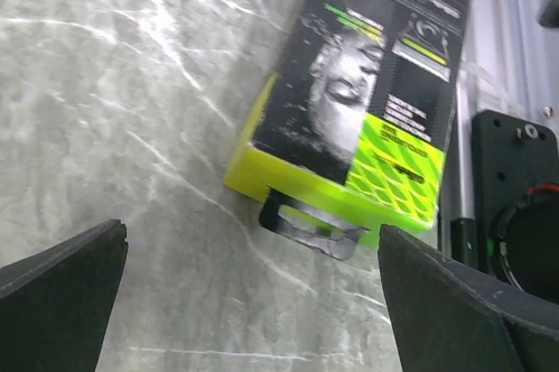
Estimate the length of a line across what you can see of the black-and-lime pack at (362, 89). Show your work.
Actual size ≈ 9.5 cm
Edge pixels: (283, 54), (449, 128)
Size in pixels = √((449 - 283)² + (128 - 54)²) = 182 px
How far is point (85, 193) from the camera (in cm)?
21.8
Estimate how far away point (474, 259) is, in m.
0.271
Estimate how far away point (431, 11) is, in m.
0.252
